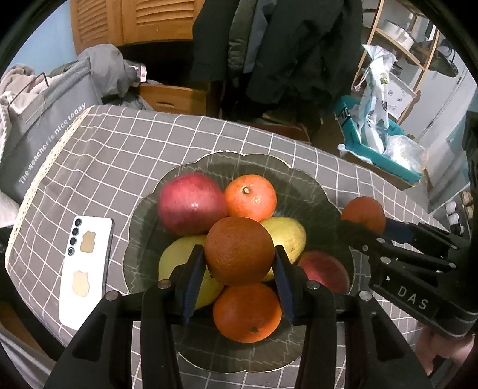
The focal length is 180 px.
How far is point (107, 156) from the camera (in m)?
0.246
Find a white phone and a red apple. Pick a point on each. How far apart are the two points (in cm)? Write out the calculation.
White phone: pixel (87, 254), depth: about 16.9 cm
Red apple: pixel (191, 201), depth: about 15.9 cm
Offset across the image: about 16.8 cm
Depth offset = 16.9 - 15.9 = 1.0 cm
Total distance = sqrt(offset across the image^2 + depth offset^2) = sqrt(16.8^2 + 1.0^2) = 16.8 cm
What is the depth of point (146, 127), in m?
0.269
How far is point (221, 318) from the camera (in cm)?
13.7
